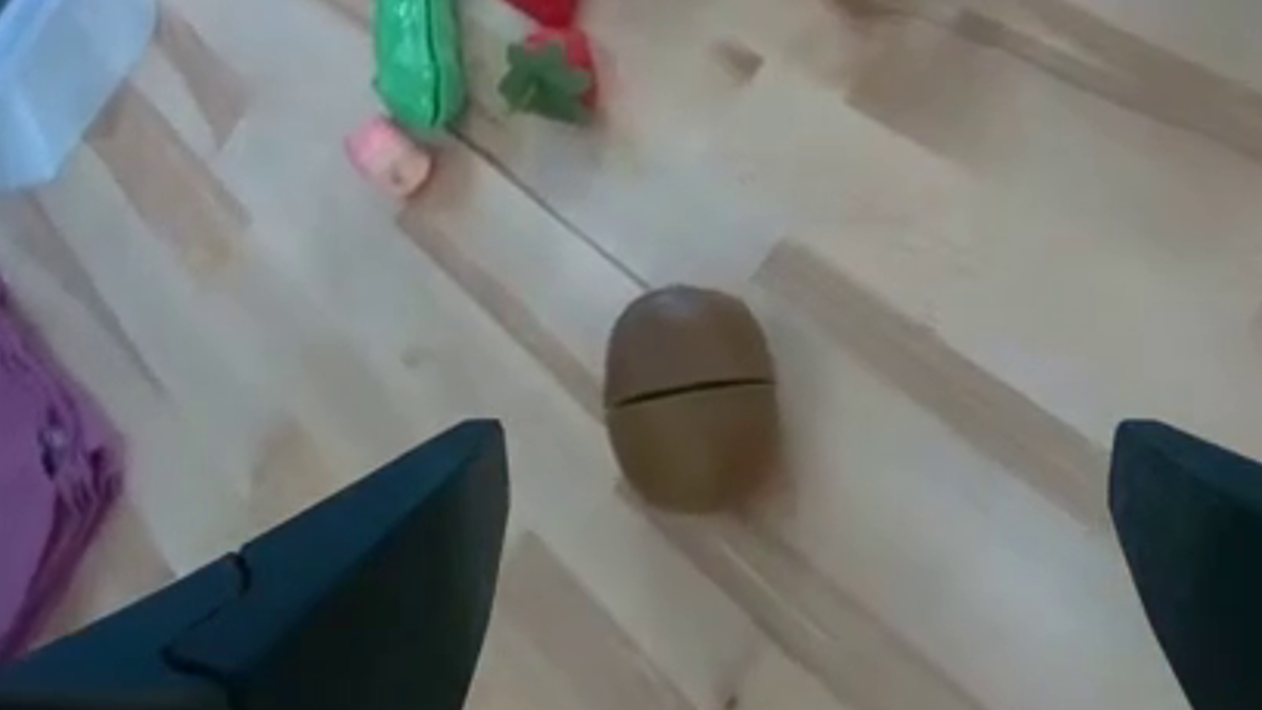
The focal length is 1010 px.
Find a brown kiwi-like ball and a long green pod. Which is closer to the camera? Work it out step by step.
Brown kiwi-like ball: pixel (689, 370), depth: about 27.5 cm
Long green pod: pixel (420, 60), depth: about 38.5 cm
Depths: 27.5 < 38.5
Closer: brown kiwi-like ball
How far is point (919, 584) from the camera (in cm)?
27.4
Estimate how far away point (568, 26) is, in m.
0.38
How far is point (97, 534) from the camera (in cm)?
45.3
